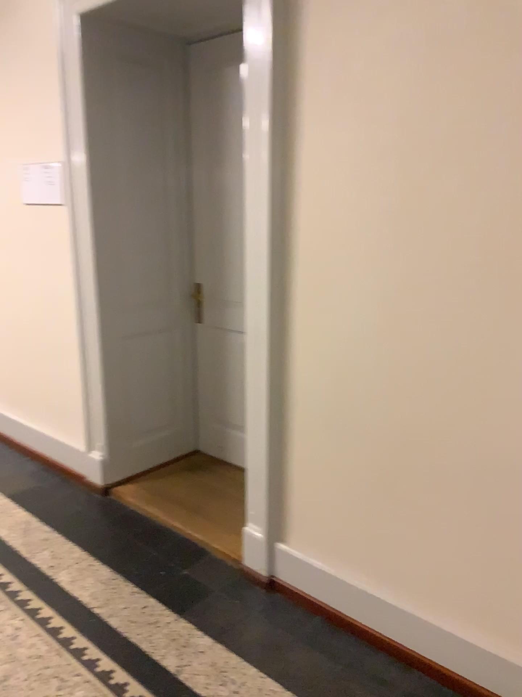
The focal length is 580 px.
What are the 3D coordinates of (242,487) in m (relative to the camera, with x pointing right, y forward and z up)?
(-0.09, 3.00, -0.76)

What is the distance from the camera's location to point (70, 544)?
2.64 m

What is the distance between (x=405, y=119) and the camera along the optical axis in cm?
171

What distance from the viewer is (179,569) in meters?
2.45

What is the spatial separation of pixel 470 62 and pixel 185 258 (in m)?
2.04

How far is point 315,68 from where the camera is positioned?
1897mm

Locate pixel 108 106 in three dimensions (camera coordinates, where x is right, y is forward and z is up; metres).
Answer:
(-0.74, 2.82, 1.14)

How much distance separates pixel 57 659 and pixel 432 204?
1.92 meters

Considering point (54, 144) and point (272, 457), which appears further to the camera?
point (54, 144)

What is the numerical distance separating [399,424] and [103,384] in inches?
66.4

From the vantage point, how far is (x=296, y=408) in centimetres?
213

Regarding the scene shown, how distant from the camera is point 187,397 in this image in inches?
137

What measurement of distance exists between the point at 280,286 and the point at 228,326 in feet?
3.30

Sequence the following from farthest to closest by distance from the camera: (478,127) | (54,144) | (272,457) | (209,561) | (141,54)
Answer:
(54,144), (141,54), (209,561), (272,457), (478,127)

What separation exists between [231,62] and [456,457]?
2228 millimetres

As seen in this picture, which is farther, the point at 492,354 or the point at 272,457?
the point at 272,457

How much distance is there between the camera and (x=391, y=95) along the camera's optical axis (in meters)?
1.72

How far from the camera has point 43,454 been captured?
3.47 metres

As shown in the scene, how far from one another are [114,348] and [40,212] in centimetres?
93

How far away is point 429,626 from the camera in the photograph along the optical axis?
6.15 ft

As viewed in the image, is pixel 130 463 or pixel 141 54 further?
pixel 130 463

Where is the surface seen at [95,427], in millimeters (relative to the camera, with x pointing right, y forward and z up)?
(-862, 3027, -453)

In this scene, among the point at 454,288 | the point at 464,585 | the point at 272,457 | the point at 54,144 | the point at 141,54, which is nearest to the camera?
the point at 454,288
